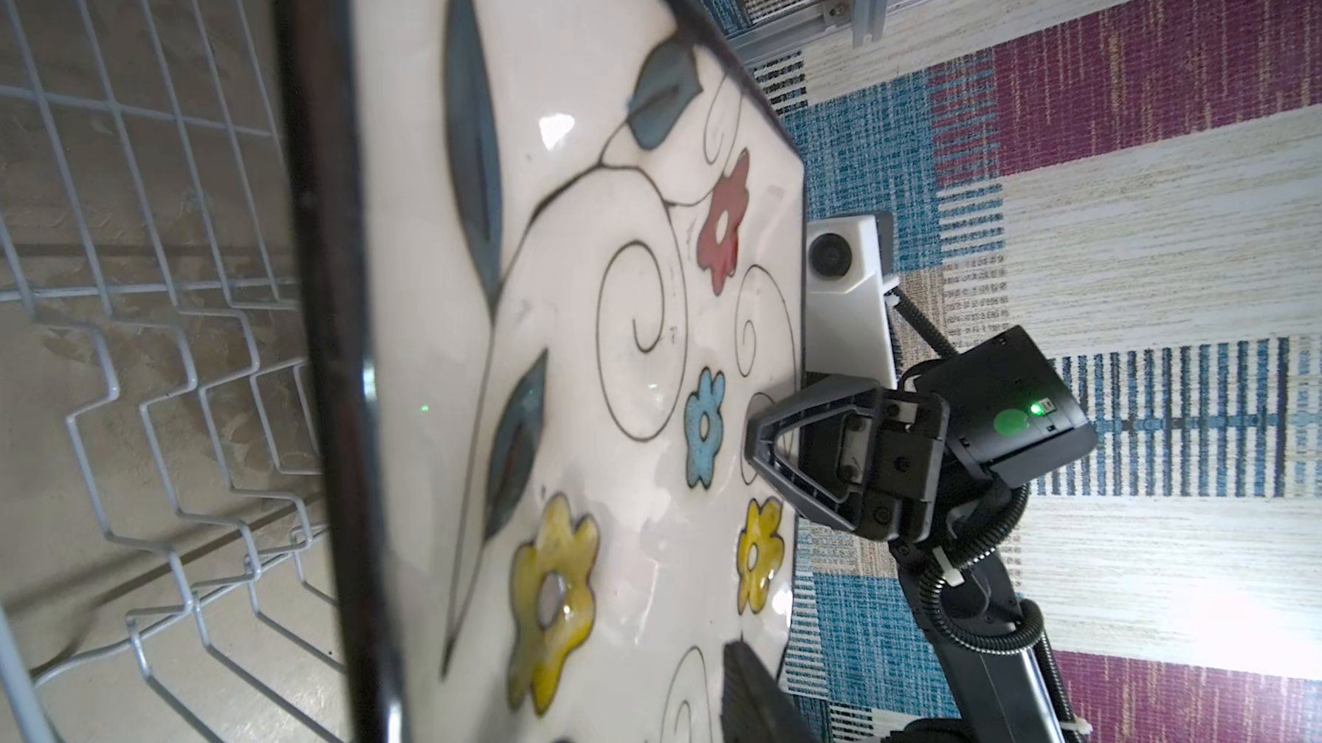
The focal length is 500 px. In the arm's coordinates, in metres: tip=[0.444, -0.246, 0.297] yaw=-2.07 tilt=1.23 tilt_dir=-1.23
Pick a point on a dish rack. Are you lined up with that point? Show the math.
Dish rack: pixel (117, 266)
Spot straight below the gripper: (584, 665)
Error right in the picture ≈ -0.015 m
Error up in the picture ≈ 0.149 m
Picture right, in the arm's axes = (cos(yaw), sin(yaw)) = (cos(-2.07), sin(-2.07)) = (-0.479, -0.878)
Picture up, in the arm's axes = (-sin(yaw), cos(yaw)) = (0.878, -0.479)
Move = error right × picture right + error up × picture up = -0.015 × (-0.479, -0.878) + 0.149 × (0.878, -0.479) = (0.138, -0.058) m
Target = tip + move = (0.444, -0.246) + (0.138, -0.058) = (0.582, -0.304) m
Length of the move = √(0.138² + (-0.058)²) = 0.150 m
Lined up (within 0.02 m)? 0.150 ≥ 0.02, so no
